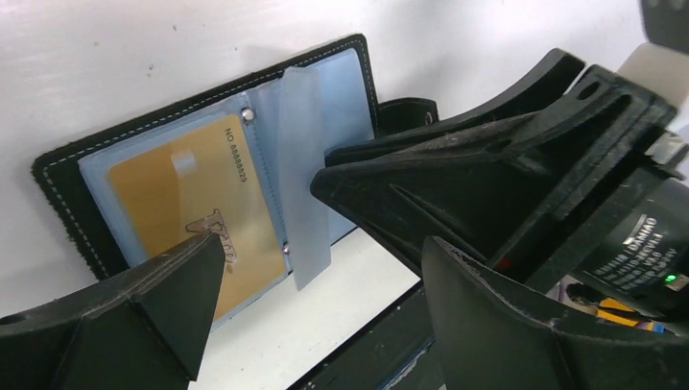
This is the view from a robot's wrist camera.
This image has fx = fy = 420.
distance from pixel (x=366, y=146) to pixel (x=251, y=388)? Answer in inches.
Approximately 5.8 inches
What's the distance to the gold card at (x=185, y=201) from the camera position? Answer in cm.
Approximately 16.3 centimeters
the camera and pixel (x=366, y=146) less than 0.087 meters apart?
No
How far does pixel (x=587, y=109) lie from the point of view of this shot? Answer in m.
Approximately 0.136 meters
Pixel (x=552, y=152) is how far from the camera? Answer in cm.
Approximately 15.0 centimeters
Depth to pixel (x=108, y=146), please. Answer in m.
Approximately 0.143 meters
